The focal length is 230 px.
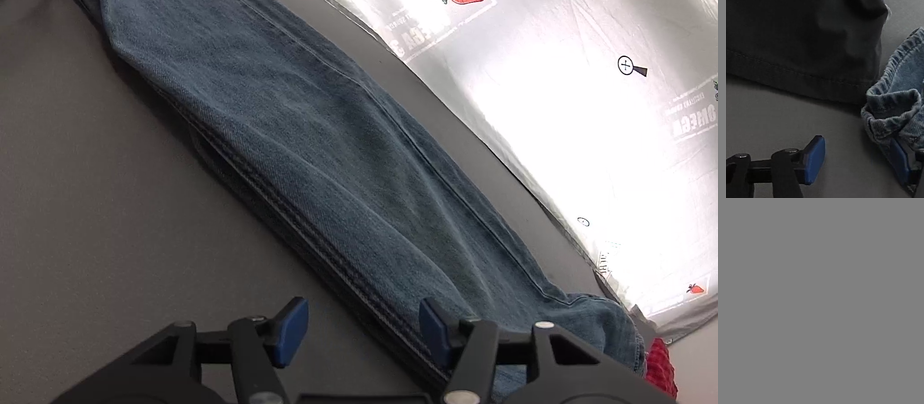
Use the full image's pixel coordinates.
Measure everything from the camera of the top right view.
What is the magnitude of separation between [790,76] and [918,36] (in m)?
0.131

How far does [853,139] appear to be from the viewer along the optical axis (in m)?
0.187

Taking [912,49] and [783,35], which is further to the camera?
[912,49]

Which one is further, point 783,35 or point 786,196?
point 783,35

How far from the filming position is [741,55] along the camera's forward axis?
0.171 metres

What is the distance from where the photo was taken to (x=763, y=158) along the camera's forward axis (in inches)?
6.26

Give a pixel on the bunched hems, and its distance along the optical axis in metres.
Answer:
[897,106], 0.161 metres

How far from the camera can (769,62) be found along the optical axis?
0.588 ft

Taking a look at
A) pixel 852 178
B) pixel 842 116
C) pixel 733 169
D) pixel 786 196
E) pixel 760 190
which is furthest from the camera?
pixel 842 116

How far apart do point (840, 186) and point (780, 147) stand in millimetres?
53

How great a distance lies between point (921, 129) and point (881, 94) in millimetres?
38

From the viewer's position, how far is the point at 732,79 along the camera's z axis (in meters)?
0.179

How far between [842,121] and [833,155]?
0.104ft

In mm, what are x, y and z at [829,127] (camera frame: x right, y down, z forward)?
(4, 23, 186)

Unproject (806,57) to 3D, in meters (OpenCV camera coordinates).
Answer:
(-0.015, -0.033, 0.183)

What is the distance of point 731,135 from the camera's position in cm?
15.9

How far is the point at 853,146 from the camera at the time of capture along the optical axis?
185 millimetres

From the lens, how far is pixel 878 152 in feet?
0.617
